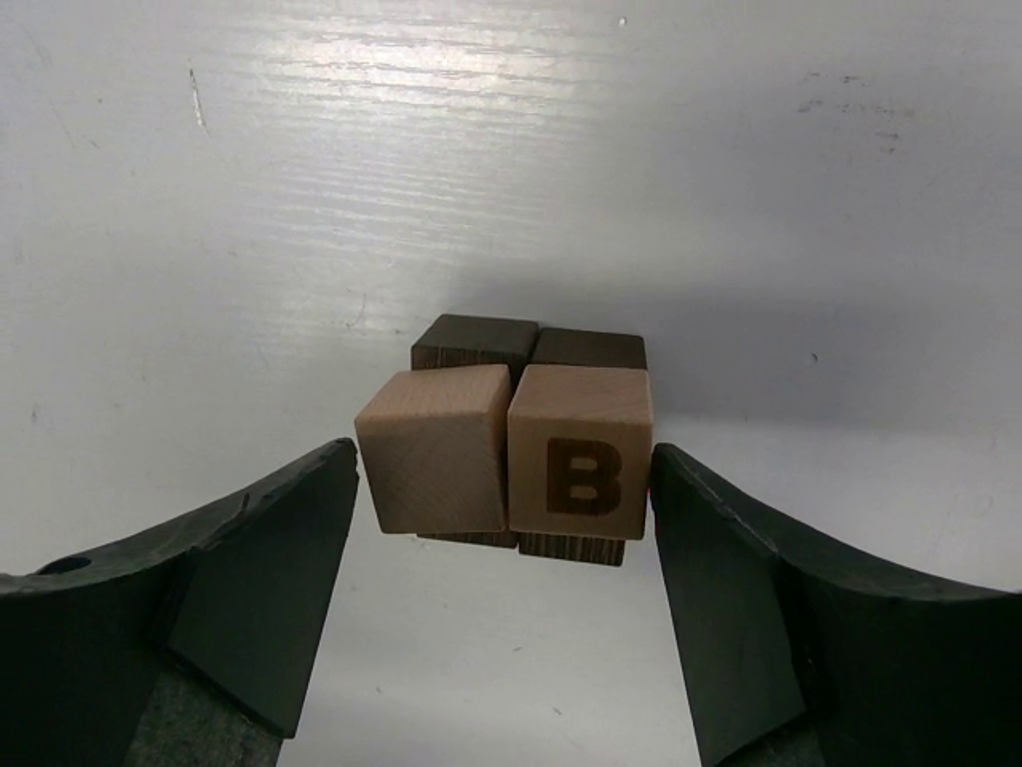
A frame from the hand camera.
**Question:** What's the grasp width for the light tan wooden cube?
**Answer:** 32 mm.

**Question:** Find the real distance, not the image one, between the light tan wooden cube at (433, 449) and the wood block tower at (508, 419).
**Answer:** 18 mm.

